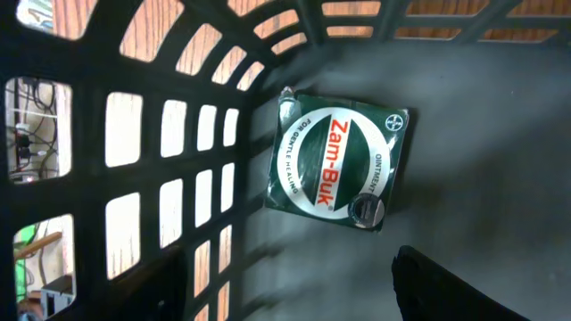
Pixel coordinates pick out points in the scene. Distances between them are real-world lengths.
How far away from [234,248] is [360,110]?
0.344 ft

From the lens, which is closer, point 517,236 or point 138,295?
point 138,295

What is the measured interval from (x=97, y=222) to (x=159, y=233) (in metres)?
0.029

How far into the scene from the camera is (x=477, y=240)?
0.516 ft

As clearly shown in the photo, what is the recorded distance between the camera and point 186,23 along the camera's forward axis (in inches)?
3.49

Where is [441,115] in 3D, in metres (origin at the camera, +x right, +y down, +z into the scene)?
(0.080, -0.024, 0.152)

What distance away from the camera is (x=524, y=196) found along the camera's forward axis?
5.90 inches

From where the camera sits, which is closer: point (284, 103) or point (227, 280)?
point (284, 103)

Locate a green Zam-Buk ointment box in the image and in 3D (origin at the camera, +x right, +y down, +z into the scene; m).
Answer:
(339, 160), at (0.025, 0.000, 0.141)

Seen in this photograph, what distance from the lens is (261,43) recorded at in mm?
127

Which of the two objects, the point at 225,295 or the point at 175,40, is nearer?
the point at 175,40

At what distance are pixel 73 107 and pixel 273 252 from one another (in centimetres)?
13.9

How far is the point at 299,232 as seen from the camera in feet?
0.573

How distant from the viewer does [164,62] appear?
90 mm

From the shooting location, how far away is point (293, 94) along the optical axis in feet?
0.463

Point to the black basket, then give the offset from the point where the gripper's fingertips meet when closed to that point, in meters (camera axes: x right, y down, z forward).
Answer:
[80,53], offset (-0.046, -0.058, -0.030)

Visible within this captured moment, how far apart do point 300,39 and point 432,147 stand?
9.0cm

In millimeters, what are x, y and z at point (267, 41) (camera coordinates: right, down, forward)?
(-9, -53, 128)

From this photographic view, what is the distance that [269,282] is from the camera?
183 mm
